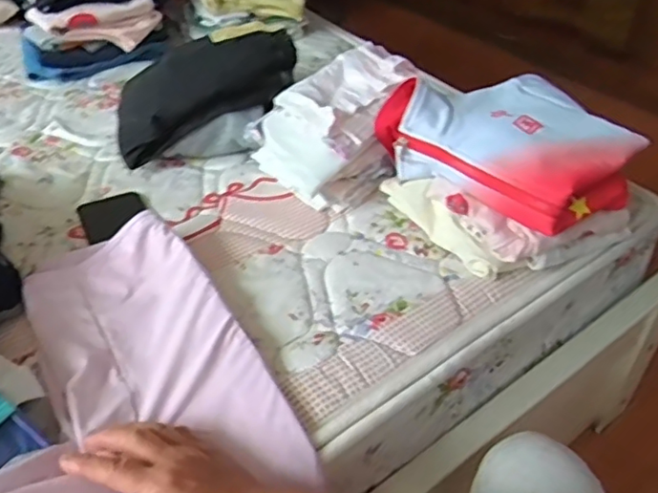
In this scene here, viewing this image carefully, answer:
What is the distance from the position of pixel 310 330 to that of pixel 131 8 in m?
0.768

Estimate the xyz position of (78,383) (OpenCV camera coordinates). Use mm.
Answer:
(-223, 122, 550)

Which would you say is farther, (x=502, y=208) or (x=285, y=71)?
(x=285, y=71)

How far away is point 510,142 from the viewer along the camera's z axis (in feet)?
2.389

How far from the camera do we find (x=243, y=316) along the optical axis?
64.9 cm

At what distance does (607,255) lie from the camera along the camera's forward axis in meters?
0.802

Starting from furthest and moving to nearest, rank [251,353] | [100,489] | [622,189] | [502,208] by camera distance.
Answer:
[622,189] > [502,208] > [251,353] > [100,489]

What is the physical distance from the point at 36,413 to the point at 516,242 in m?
0.535

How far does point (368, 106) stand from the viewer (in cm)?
79.3

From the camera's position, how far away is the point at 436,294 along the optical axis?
0.687m

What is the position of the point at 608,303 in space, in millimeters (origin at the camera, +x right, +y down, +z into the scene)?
(430, 87, 894)

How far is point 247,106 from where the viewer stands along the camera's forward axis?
2.924 ft

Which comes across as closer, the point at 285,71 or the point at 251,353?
the point at 251,353

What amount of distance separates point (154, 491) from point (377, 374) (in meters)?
0.239

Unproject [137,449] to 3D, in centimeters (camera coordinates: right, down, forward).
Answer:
(-14.8, 15.7, 47.4)

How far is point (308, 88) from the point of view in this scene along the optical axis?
2.642 ft

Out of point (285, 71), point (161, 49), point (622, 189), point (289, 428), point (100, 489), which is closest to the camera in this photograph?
point (100, 489)

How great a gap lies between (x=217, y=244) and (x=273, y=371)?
0.195m

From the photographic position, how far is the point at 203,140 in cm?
86.1

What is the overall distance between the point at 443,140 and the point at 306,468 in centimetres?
42.1

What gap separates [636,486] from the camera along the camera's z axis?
45.74 inches

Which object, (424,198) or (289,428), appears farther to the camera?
(424,198)

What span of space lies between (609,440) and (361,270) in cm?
79.2
